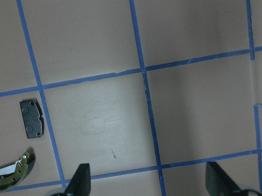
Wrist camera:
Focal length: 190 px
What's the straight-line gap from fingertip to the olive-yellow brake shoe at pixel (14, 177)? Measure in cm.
43.5
